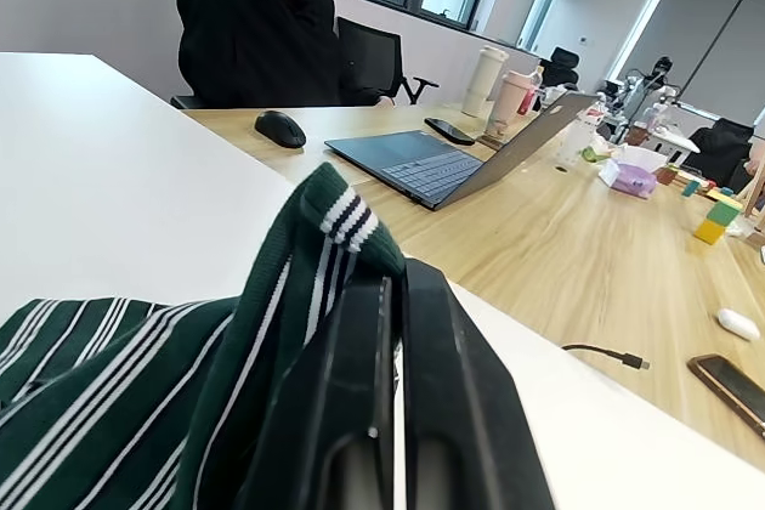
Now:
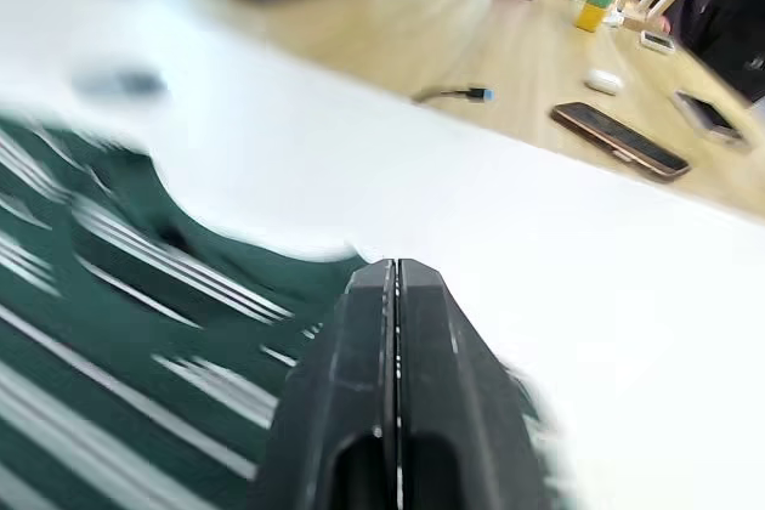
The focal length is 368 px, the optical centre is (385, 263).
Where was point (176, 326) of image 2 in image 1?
out of view
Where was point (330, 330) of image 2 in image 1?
on the gripper
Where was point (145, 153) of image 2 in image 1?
hidden
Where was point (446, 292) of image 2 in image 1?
on the gripper
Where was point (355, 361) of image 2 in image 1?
on the gripper
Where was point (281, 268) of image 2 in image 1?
out of view
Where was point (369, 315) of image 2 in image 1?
on the gripper
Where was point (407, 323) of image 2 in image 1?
on the gripper
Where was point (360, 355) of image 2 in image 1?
on the gripper
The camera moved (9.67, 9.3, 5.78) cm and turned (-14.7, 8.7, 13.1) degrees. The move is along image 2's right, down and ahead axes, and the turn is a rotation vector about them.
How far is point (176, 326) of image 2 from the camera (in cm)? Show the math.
In image 1: out of view, so can't triangulate
Estimated depth ~ 14.0 cm
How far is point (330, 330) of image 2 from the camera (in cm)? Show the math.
In image 1: it moves with the camera, so can't triangulate
Estimated depth ~ 6.9 cm
